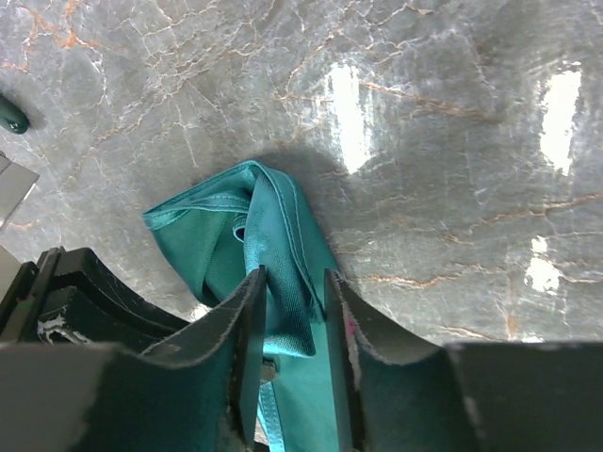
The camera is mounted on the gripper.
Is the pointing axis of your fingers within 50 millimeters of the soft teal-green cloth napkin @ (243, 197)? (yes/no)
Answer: Yes
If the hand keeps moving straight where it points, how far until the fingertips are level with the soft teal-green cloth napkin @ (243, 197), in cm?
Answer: About 4.3 centimeters
